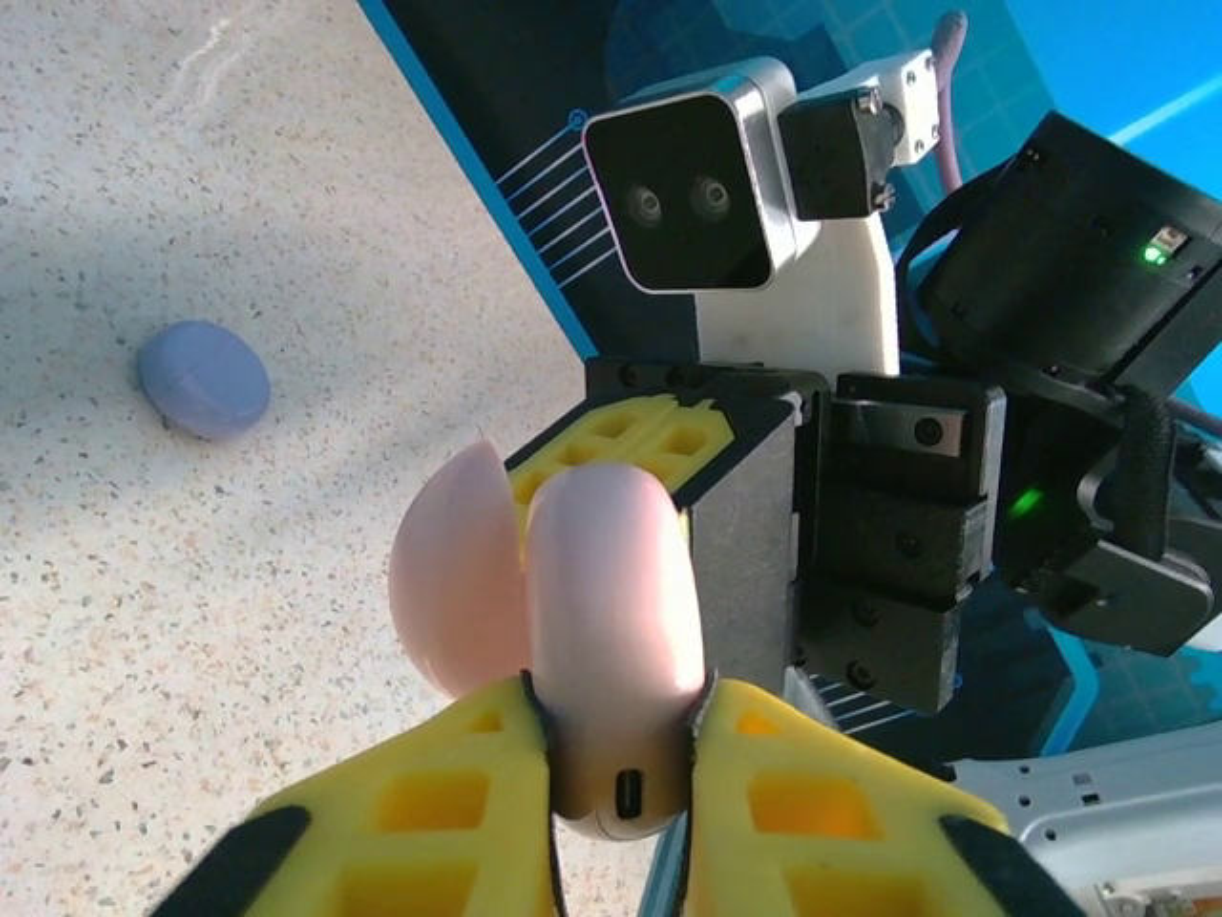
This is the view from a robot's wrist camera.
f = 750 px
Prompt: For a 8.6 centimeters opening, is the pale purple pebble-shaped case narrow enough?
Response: yep

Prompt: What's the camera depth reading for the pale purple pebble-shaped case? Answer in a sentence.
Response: From the lens, the pale purple pebble-shaped case is about 28.4 centimeters away.

